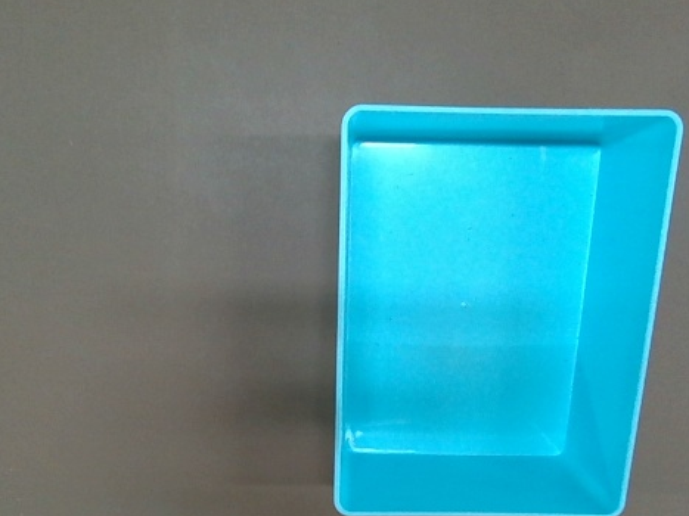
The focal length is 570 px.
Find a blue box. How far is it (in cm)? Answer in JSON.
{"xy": [503, 236], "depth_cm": 51.4}
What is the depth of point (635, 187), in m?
0.448
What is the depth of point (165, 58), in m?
0.482
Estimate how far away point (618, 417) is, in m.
0.465
